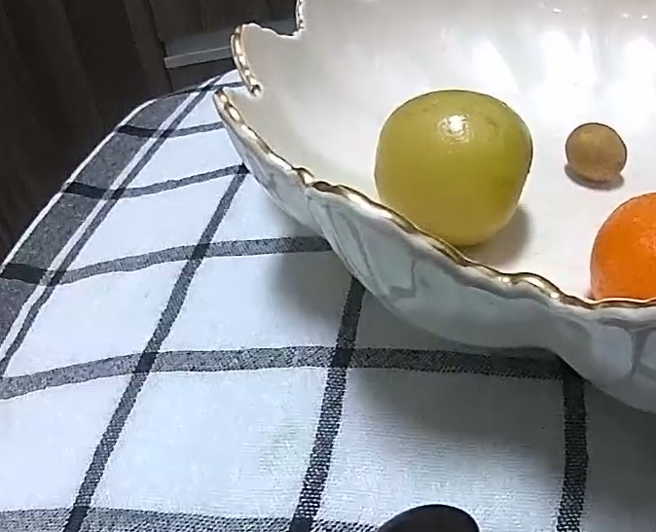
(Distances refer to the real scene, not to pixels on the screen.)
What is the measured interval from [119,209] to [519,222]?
6.47 inches

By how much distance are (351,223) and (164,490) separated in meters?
0.085

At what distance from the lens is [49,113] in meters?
0.755

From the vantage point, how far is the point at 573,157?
0.665 feet

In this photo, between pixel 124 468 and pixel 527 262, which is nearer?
pixel 124 468

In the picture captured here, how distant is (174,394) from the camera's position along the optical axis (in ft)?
0.539

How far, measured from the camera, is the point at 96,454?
15.2 centimetres

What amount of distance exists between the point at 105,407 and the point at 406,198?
10.5 centimetres

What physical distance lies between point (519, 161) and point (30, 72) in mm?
756

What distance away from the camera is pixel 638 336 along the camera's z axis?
81mm

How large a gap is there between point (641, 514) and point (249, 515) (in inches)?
3.65

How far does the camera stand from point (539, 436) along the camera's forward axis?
0.443 feet

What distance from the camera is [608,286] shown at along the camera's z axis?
0.136 m

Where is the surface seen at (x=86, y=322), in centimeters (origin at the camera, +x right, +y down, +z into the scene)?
(-8.4, 1.6, 19.6)

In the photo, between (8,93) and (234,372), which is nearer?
(234,372)

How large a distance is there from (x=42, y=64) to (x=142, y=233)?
0.625 meters

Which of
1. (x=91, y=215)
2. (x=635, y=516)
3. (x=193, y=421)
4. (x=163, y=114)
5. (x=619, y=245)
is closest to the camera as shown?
(x=635, y=516)

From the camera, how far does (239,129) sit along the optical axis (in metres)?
0.140

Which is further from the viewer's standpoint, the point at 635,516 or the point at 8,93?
the point at 8,93

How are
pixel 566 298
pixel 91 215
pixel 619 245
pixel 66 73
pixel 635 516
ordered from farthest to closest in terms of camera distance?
pixel 66 73
pixel 91 215
pixel 619 245
pixel 635 516
pixel 566 298

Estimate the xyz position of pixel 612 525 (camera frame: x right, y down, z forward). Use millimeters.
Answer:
(64, 57, 113)

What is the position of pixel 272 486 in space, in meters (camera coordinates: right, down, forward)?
(-0.014, 0.052, 0.136)

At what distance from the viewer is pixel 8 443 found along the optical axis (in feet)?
0.528
